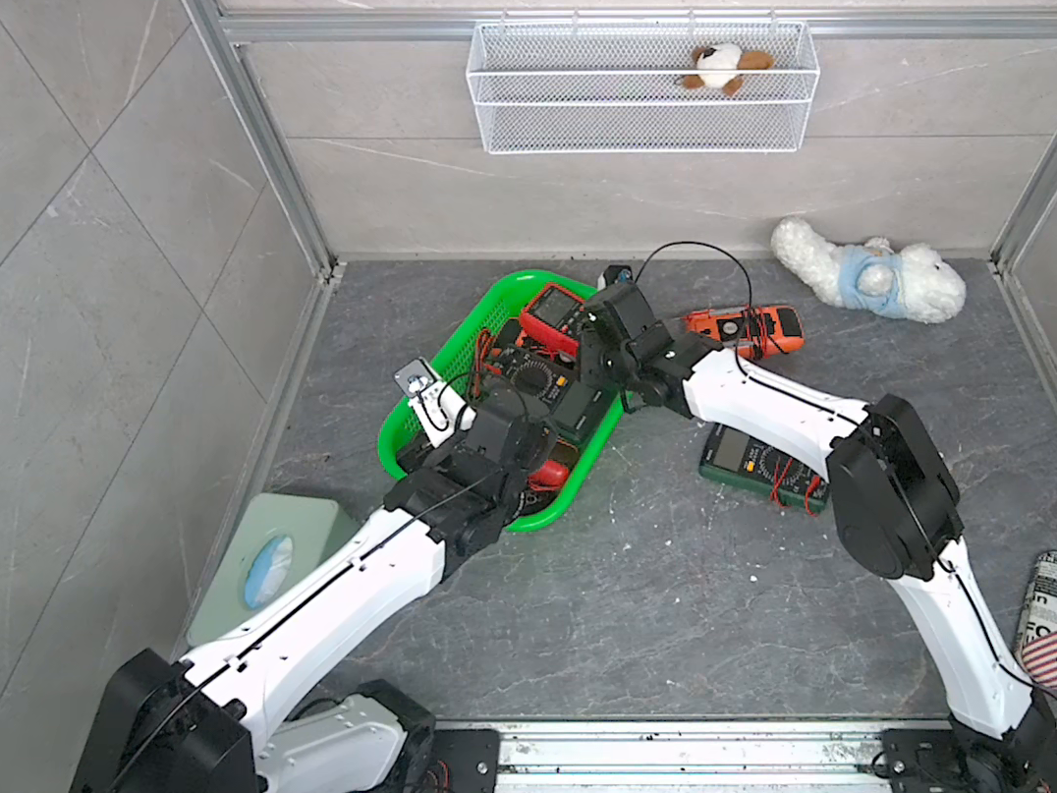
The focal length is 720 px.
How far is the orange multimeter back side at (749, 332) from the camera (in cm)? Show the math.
Edges: (692, 332), (806, 332)
Physical span ≈ 17.4 cm
Span in pixels = 806 − 692 = 114 px
Depth = focal length × physical span / span in pixels = 720 × 17.4 / 114 = 109.9 cm
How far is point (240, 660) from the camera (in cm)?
43.8
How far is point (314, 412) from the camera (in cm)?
104.1
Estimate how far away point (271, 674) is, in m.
0.437
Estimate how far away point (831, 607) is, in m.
0.860
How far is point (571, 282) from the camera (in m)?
1.059
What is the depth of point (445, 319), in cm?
114.8
